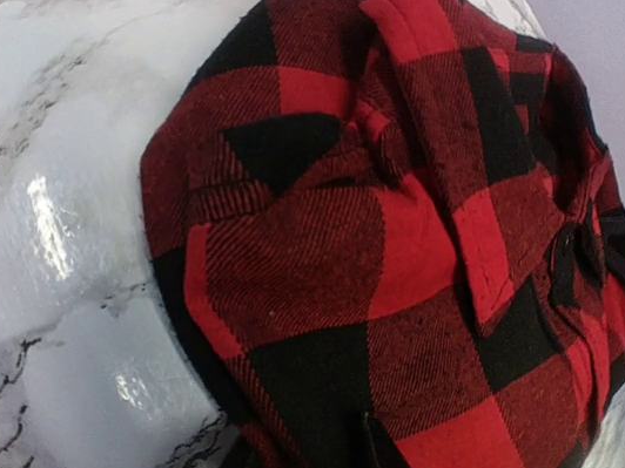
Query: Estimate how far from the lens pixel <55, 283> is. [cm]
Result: ~8.1 cm
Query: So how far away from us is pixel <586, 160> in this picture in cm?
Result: ~15.3 cm
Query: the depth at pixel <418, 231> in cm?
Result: ~9.2 cm
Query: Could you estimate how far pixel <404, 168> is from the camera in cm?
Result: ~9.6 cm
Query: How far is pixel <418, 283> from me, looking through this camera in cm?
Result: ~9.7 cm
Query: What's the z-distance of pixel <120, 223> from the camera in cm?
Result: ~9.2 cm
